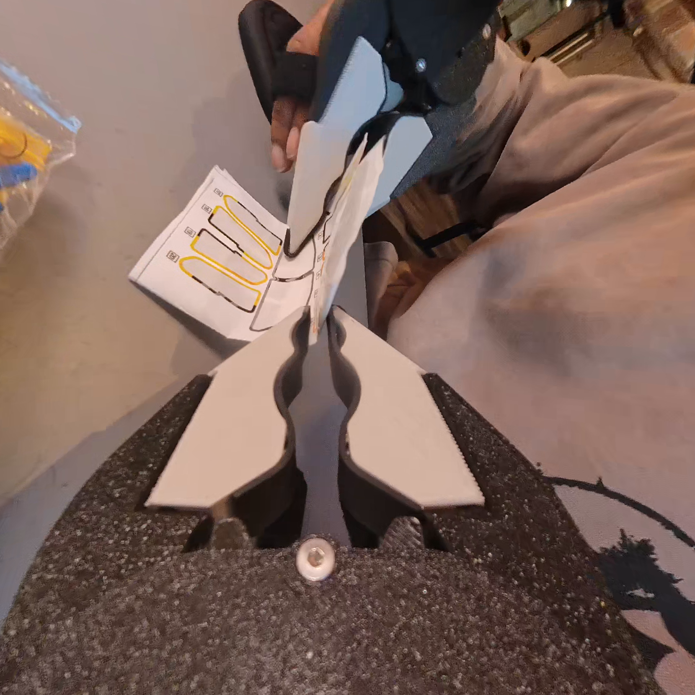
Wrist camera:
> Pixel (533, 144) — depth?
about 34.8cm
> What's the as-the-crow-flies distance from pixel (191, 176) to the grey table at (97, 73)?
about 5.1cm
> How far does the camera sit from pixel (191, 176)?
about 16.8cm
> distance camera the grey table at (97, 73)
about 14.0cm
> closer to camera: pixel (66, 99) or pixel (498, 349)?
pixel (66, 99)
> For this photo, is the white folded sheet at (223, 257) or pixel (256, 517) closer to the camera?
pixel (256, 517)
> Give me the depth of pixel (278, 507).
about 7.2cm
